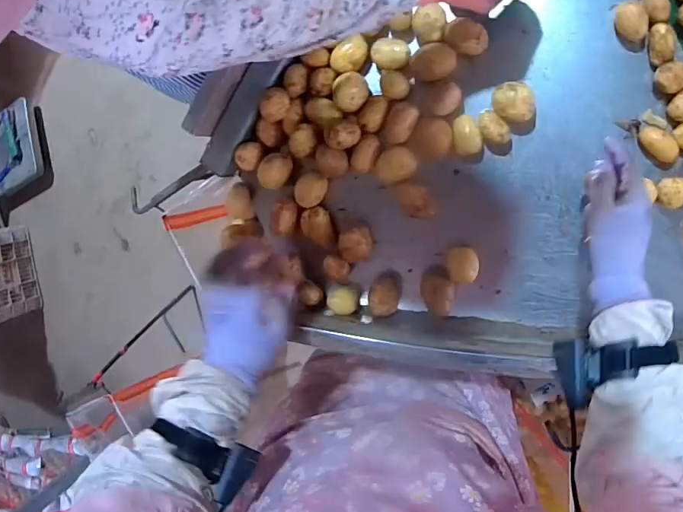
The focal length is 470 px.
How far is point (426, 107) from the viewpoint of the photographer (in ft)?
1.664

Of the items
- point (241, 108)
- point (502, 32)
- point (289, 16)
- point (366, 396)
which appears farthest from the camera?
point (366, 396)

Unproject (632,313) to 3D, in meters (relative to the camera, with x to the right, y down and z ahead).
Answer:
(0.251, 0.061, 0.355)

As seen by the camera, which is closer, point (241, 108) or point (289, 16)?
point (289, 16)

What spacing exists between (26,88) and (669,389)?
1.942m

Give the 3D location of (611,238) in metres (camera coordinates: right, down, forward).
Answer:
(0.251, -0.009, 0.388)

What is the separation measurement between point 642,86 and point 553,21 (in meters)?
0.138

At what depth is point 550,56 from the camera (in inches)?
18.55

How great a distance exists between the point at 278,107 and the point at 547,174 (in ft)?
1.060

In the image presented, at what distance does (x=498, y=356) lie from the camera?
1.638 feet

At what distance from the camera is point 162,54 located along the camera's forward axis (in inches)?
11.30

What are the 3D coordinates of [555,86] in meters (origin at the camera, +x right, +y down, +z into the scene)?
(0.247, -0.193, 0.478)

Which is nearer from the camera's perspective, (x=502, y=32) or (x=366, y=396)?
(x=502, y=32)

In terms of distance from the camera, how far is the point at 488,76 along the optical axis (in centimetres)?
50.1

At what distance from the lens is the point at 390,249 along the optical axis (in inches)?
23.08

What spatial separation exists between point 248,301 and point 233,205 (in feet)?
0.555

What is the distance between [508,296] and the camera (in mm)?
549

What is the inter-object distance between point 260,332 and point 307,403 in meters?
0.214

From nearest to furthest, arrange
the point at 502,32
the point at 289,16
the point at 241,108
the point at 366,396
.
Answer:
the point at 289,16, the point at 502,32, the point at 241,108, the point at 366,396

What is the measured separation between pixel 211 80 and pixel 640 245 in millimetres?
501

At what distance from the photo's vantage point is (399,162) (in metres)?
0.522

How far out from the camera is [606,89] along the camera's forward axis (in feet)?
1.522

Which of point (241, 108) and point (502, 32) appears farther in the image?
point (241, 108)
